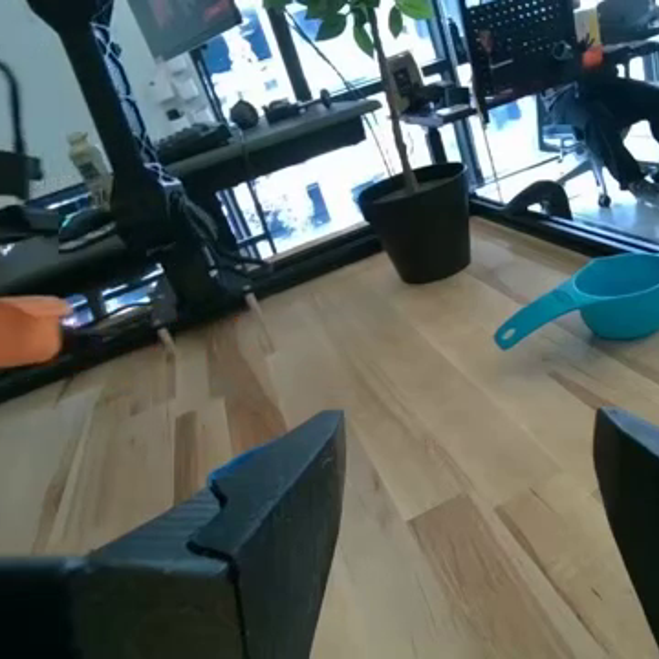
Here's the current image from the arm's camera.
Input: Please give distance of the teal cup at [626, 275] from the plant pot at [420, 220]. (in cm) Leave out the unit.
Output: 22.5
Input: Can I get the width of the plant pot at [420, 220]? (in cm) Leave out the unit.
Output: 9.7
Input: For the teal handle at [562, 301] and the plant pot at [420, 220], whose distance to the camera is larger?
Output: plant pot
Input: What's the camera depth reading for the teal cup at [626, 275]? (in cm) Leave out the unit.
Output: 44.6
